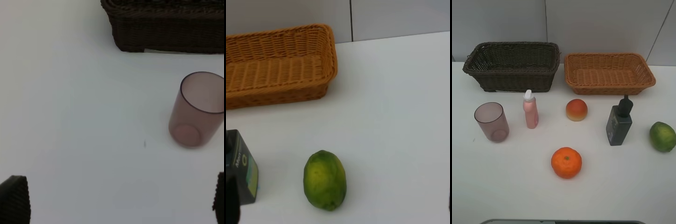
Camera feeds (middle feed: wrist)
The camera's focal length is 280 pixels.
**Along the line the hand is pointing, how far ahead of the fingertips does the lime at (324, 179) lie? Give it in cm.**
19.9 cm

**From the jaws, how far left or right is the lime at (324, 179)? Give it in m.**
0.017 m to the left

